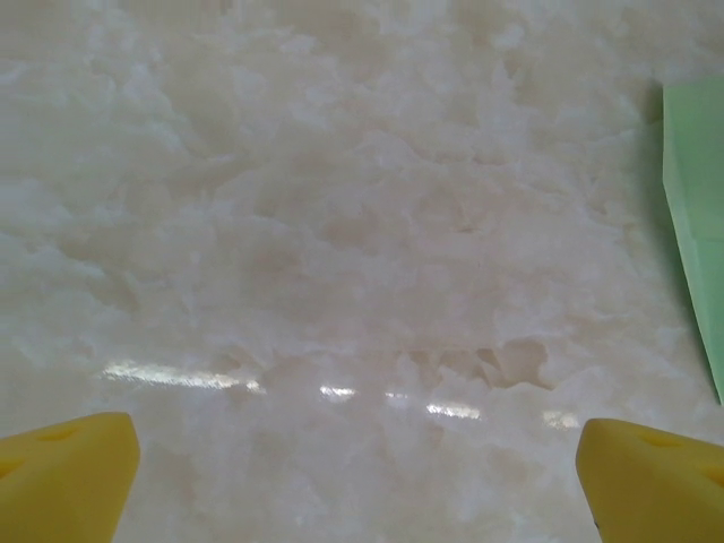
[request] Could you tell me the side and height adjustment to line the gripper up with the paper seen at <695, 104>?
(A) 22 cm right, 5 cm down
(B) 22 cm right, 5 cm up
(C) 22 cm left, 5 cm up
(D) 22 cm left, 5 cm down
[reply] B
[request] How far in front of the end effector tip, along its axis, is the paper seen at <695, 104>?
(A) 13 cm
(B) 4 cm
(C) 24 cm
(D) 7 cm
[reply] C
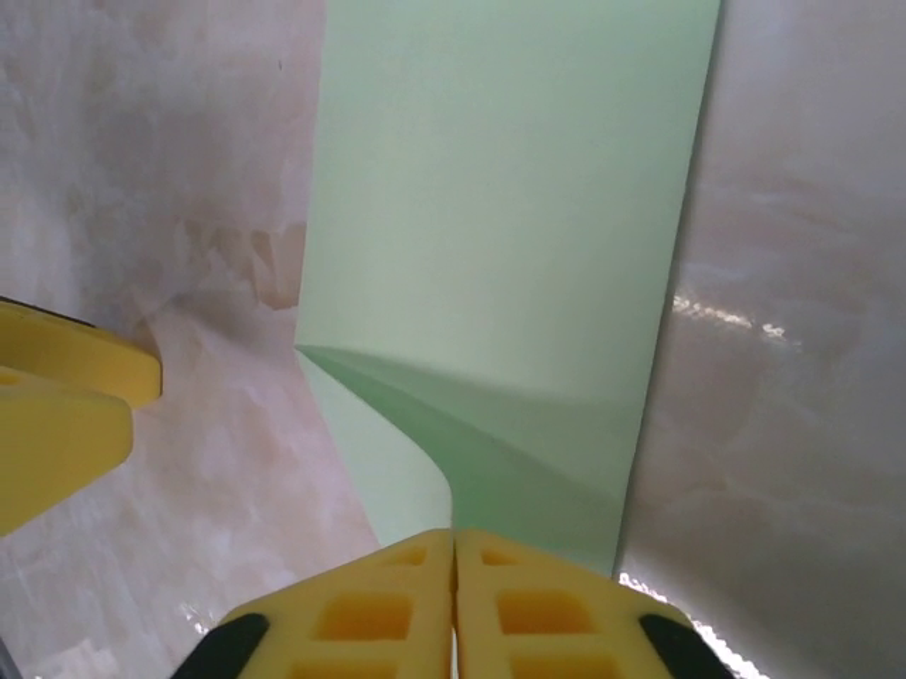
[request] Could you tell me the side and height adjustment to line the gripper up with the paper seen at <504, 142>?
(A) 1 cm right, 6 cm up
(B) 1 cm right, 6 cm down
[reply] A
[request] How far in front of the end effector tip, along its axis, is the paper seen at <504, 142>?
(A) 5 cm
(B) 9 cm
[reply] A
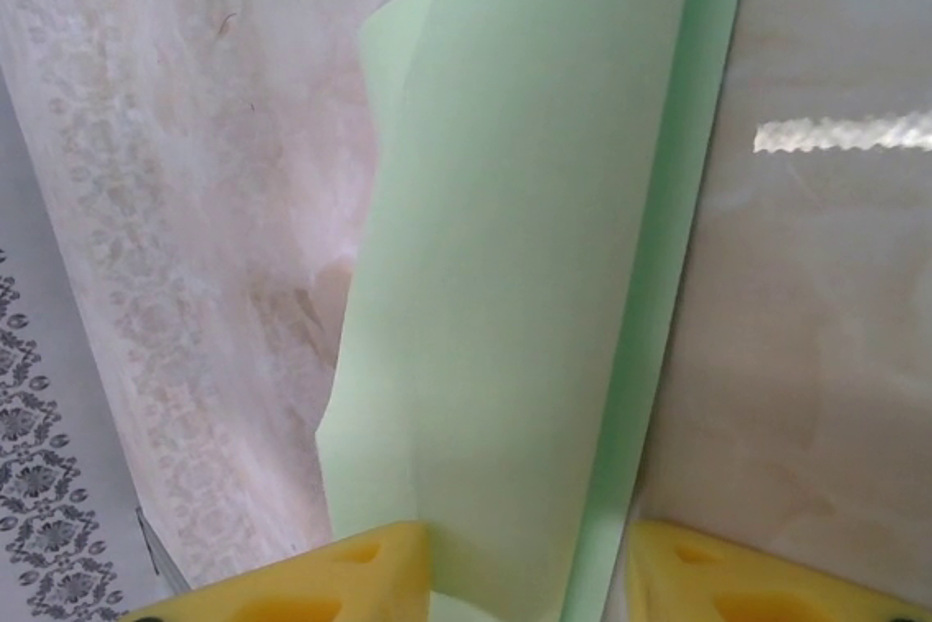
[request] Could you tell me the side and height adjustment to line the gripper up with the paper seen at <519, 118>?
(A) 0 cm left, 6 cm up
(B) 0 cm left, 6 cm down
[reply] A
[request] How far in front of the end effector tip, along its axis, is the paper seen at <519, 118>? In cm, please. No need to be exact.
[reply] 1 cm
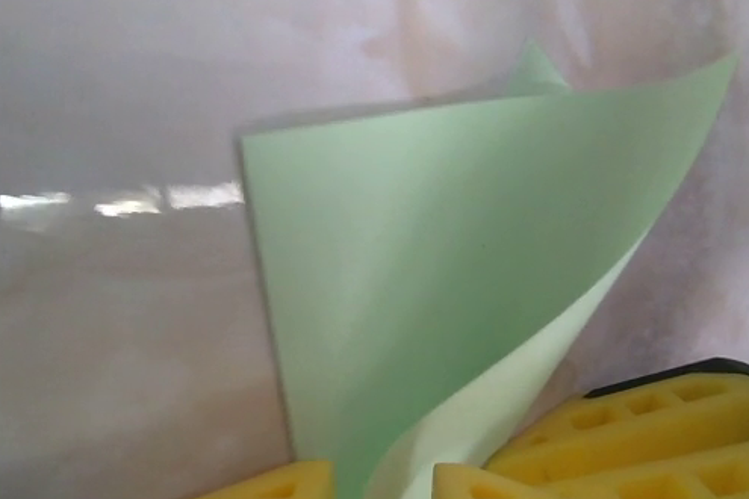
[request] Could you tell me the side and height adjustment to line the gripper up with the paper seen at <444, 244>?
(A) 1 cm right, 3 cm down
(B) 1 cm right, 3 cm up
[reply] B
